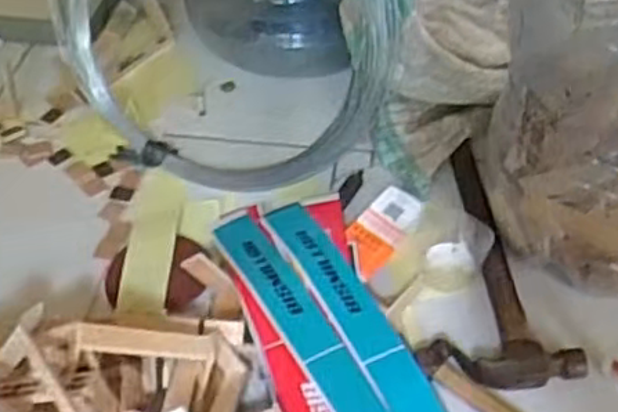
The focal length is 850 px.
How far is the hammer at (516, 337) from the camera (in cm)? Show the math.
Edges: (459, 146), (585, 376)
Real span across the line of sight ≈ 23.9 cm
Apparent span = √((585 - 459)² + (376 - 146)²) = 262 px
Distance = focal length × real span / apparent span = 850 × 23.9 / 262 = 77.5 cm
